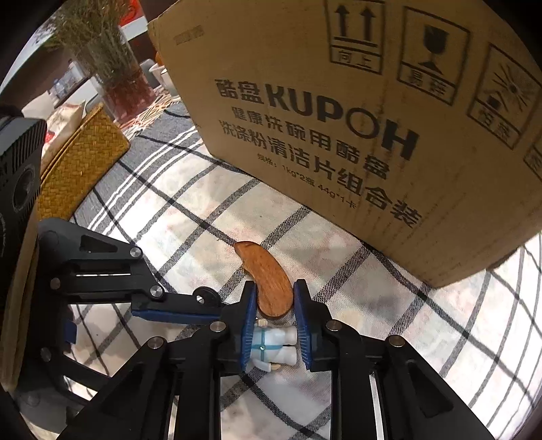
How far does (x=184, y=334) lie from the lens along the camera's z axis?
12.6cm

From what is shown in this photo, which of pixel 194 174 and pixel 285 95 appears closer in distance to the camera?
pixel 285 95

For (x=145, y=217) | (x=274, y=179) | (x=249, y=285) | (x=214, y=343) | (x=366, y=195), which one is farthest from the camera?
(x=145, y=217)

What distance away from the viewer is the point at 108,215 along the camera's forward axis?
20.0 cm

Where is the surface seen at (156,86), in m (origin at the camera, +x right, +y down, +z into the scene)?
(-0.363, -0.453, 0.449)

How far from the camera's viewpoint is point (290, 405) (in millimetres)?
94

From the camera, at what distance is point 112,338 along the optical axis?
0.424ft

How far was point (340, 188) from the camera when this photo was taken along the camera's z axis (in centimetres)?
10.1

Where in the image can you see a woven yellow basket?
(78,162)

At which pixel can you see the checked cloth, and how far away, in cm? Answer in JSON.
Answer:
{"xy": [203, 210], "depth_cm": 17.0}

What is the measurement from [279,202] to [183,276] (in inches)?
3.66

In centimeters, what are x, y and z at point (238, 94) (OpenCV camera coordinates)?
(-1.9, -7.2, 9.1)

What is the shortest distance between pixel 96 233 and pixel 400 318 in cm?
19.4

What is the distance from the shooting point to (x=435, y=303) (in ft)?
0.339

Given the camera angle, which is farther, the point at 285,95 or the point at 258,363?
the point at 258,363

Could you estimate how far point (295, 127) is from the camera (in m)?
0.086

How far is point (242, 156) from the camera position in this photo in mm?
152

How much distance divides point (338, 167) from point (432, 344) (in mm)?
127

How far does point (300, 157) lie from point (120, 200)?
0.746 ft

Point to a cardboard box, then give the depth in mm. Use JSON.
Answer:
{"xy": [356, 118], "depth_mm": 61}
